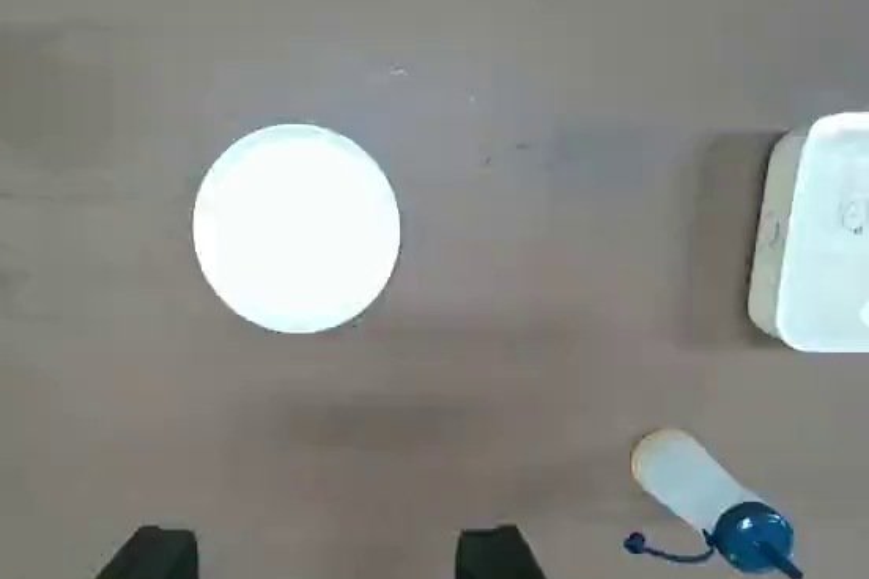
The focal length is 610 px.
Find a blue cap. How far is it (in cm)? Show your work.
Position in the image: (754, 537)
Edge pixels: (754, 574), (763, 503)
Size in the image = √((763 − 754)² + (574 − 503)²) = 72 px
Actual size ≈ 5.4 cm
Depth = focal length × actual size ÷ size in the image = 610 × 5.4 ÷ 72 = 45.8 cm
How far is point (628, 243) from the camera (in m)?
0.569
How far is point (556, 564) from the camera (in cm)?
64.4
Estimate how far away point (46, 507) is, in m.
0.624
